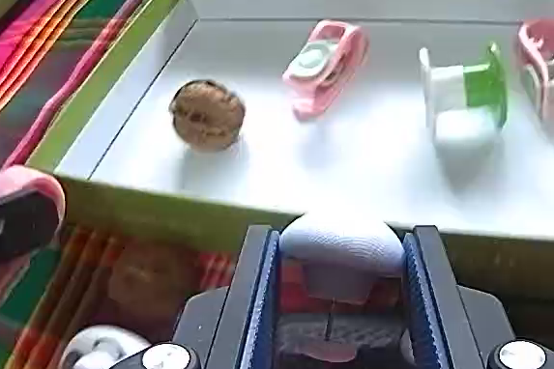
the walnut at (207, 112) grip opening:
31 millimeters
the walnut at (207, 112) depth from viewpoint:
242 millimeters
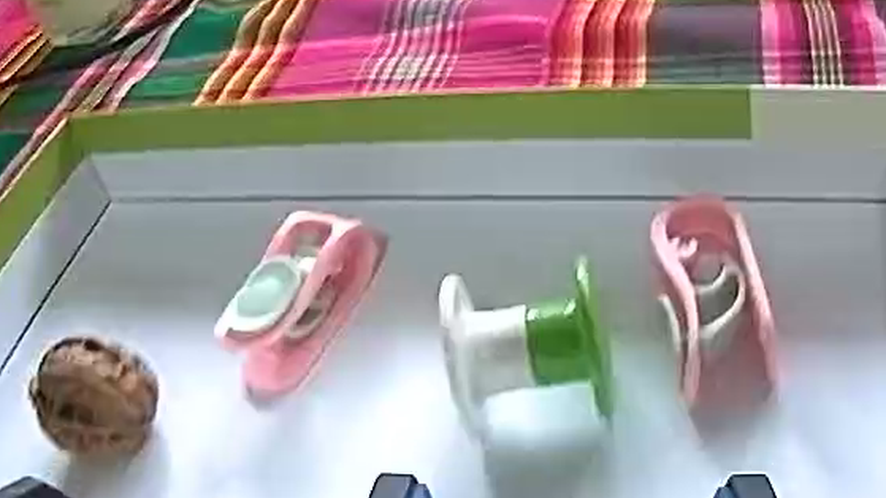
the walnut depth from viewpoint:
204 millimeters
